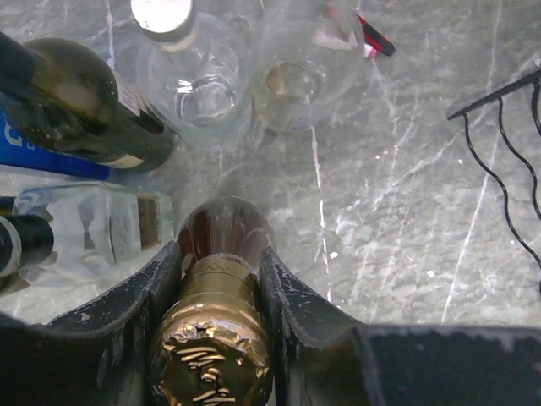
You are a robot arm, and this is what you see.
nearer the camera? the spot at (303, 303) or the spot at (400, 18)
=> The spot at (303, 303).
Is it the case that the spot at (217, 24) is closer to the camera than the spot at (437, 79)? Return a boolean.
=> True
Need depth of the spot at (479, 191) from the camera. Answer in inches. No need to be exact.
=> 17 inches.
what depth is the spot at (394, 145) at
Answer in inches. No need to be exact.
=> 17 inches.
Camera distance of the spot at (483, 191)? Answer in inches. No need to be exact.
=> 17 inches.
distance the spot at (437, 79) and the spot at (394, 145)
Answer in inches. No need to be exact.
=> 4 inches.
